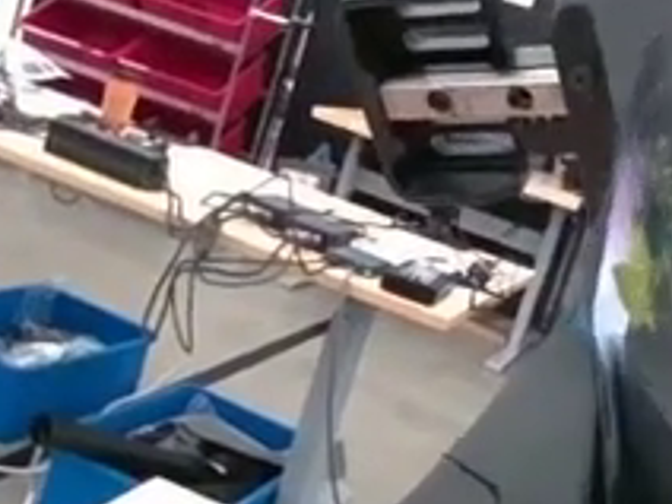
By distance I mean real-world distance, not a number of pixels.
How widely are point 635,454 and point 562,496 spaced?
0.024 metres

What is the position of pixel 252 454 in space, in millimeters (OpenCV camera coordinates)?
(-188, 488, 2579)

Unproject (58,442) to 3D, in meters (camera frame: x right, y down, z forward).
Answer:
(-0.582, 0.409, 2.378)

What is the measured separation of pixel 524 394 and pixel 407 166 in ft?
0.560

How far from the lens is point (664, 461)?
8.2 centimetres

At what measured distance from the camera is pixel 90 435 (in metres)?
2.427

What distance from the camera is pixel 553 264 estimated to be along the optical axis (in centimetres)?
390.0

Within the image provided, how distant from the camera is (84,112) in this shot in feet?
8.478

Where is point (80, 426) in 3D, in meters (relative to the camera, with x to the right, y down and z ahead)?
(-0.552, 0.387, 2.445)

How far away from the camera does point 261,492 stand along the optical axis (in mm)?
2395

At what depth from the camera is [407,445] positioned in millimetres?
3330

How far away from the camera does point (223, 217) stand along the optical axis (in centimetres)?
210.5

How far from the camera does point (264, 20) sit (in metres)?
4.868

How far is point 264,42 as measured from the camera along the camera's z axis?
4.917 meters

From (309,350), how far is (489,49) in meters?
3.593
